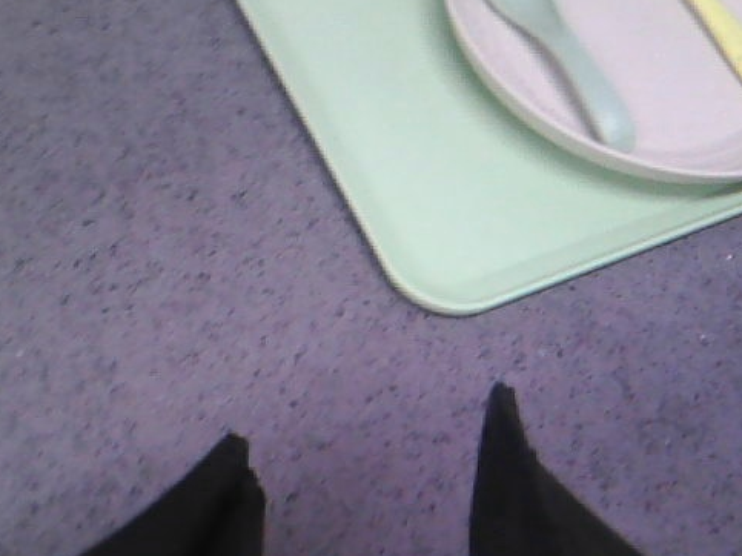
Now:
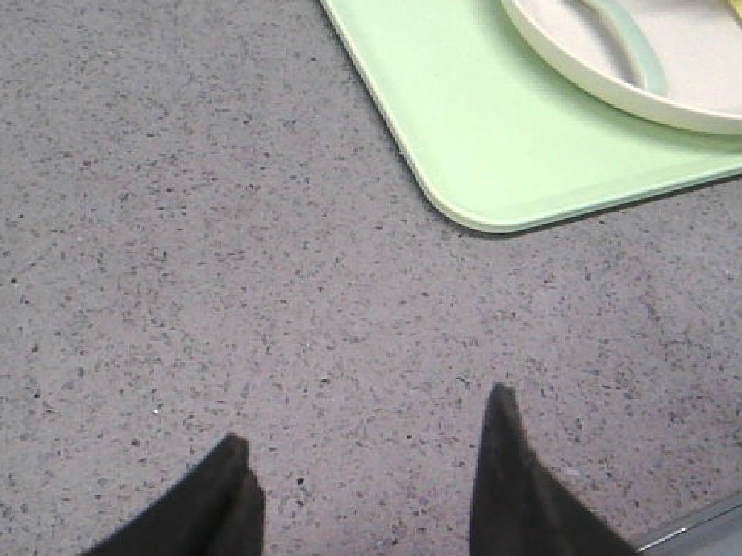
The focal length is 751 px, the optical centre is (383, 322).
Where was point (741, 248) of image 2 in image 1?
[715, 307]
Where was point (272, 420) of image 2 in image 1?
hidden
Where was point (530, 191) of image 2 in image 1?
[497, 258]
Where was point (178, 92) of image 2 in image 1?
[113, 168]
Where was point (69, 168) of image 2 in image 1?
[0, 270]
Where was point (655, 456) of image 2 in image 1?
hidden
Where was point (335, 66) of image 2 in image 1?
[283, 123]
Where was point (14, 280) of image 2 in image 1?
out of view
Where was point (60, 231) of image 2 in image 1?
out of view
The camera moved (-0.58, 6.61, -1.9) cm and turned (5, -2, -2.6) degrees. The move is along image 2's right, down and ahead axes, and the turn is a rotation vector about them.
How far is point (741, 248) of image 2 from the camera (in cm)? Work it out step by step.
In image 1: (715, 307)
Lens distortion: small
Corrected for the turn = (715, 307) rotated by (-5, 2, 2.6) degrees = (747, 389)
Shift in y = 389 - 248 = 141 px
Pixels from centre = 389 - 322 = 67 px
Depth = (focal length · move down - pixels from centre · move ahead) / shift = (751 · 6.61 - 67 · (-1.9)) / 141 = (4964.11 - (-127.3)) / 141 = 5091.41 / 141 = 36.1 cm
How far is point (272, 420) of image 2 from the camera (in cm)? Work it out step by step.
In image 1: hidden, so can't triangulate
Depth by eye ≈ 28.2 cm
